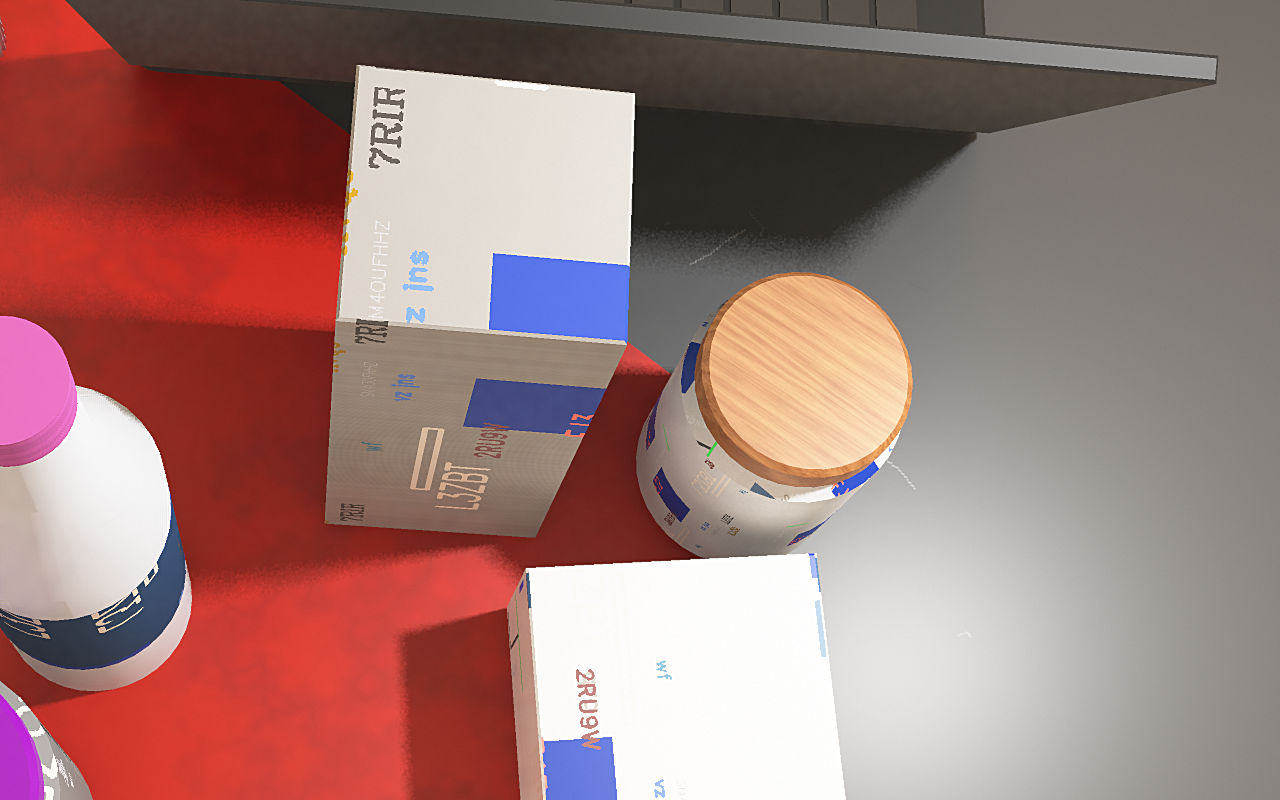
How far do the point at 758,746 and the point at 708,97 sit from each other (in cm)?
22.6

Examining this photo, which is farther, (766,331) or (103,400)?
(766,331)

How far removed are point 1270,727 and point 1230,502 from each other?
0.083 metres

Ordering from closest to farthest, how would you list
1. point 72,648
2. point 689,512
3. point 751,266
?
1. point 72,648
2. point 689,512
3. point 751,266

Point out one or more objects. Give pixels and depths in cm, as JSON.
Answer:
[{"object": "box", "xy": [475, 297], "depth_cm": 48.4}]

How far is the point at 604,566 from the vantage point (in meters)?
0.614

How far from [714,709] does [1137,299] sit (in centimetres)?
25.5

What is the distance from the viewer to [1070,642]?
698 millimetres

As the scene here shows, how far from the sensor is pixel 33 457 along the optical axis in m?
0.438

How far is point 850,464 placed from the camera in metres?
0.584

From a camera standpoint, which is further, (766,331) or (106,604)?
(766,331)

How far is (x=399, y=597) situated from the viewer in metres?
0.662

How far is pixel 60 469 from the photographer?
0.457 meters

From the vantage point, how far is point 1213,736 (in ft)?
2.283

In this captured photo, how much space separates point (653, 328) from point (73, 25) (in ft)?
0.776

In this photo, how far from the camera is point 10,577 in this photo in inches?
19.58

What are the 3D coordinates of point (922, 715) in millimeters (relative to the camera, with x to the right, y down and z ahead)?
(98, 110, 680)

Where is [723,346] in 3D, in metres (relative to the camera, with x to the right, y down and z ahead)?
(0.025, -0.016, 0.589)
